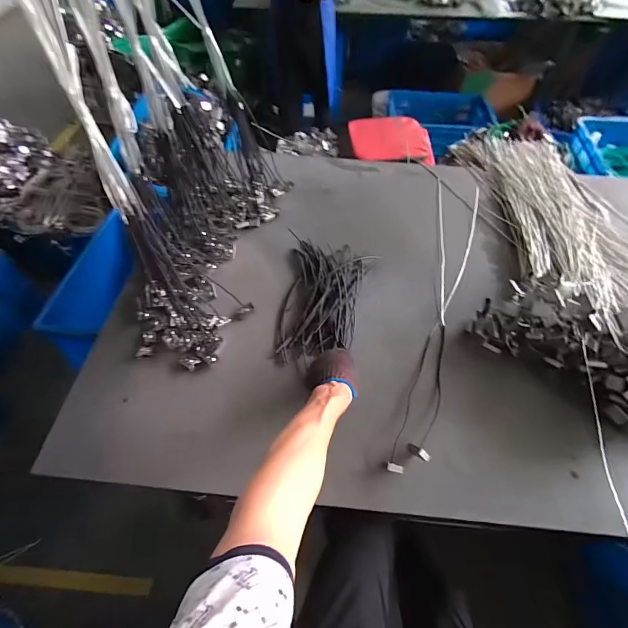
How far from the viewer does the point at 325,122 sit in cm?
251.3

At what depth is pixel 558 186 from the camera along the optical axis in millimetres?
1070

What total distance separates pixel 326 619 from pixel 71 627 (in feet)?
3.18

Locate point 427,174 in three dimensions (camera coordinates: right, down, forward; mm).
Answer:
(359, -442, 1166)

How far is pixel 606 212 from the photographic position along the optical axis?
108.1cm

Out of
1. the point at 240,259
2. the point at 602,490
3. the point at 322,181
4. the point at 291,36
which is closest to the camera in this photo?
the point at 602,490

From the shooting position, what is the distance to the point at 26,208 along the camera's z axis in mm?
1656

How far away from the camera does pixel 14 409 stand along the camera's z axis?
61.93 inches

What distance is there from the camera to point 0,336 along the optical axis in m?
1.55

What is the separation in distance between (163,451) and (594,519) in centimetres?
74.7

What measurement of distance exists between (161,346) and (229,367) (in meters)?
0.15

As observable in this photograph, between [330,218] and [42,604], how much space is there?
1.32 meters

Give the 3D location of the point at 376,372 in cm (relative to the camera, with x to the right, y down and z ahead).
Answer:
(12.7, 11.7, 74.0)

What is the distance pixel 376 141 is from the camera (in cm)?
140.5

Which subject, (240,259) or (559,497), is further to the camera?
(240,259)

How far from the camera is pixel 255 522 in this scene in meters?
0.37

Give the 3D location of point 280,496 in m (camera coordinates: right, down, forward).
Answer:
(-0.036, 0.199, 0.400)

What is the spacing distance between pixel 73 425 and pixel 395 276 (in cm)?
72.6

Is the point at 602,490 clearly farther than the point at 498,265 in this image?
No

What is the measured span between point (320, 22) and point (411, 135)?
1.22 meters

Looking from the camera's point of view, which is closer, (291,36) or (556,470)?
(556,470)

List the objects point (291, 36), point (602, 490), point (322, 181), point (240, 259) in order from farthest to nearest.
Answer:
point (291, 36) → point (322, 181) → point (240, 259) → point (602, 490)

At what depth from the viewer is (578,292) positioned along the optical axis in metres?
0.73
